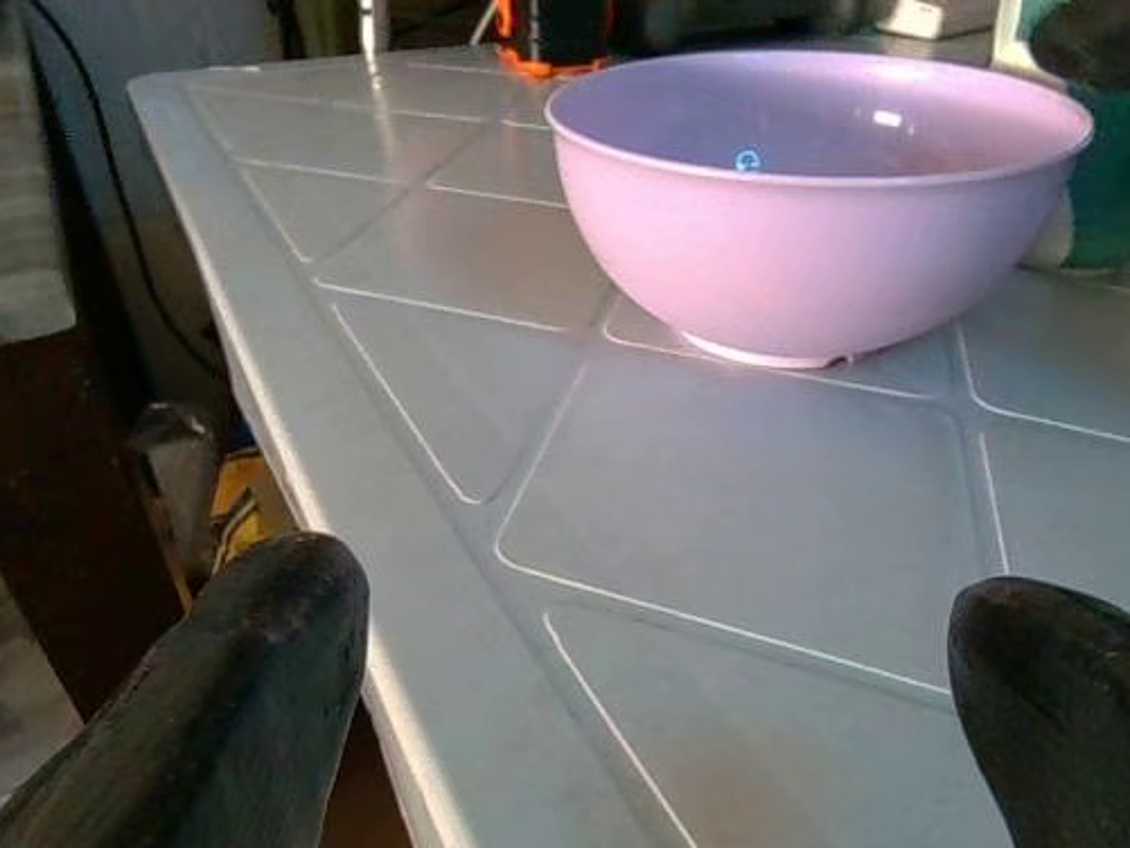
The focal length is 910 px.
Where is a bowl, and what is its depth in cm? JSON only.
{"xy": [806, 208], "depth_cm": 20.4}
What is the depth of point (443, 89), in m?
0.541
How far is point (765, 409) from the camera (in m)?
0.249
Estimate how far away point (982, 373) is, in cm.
26.4
